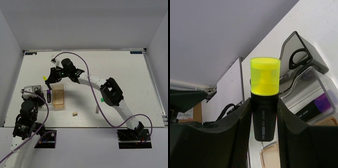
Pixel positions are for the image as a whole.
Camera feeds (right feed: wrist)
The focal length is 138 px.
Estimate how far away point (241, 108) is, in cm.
11.4
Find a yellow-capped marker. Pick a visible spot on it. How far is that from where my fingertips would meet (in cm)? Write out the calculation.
Where the fingertips would meet: pixel (265, 101), depth ~ 14.9 cm
Yellow-capped marker: pixel (263, 102), depth ~ 13.0 cm
Ahead = object depth - fingertip depth = 13.0 - 14.9 = -1.9 cm
Right of the fingertips ~ 0.0 cm
Down from the fingertips ~ -0.2 cm
Total distance = sqrt(ahead**2 + right**2 + down**2) = sqrt((-1.9)**2 + 0.0**2 + (-0.2)**2) = 1.9 cm
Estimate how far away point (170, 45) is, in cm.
46.4
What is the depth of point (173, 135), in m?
0.03
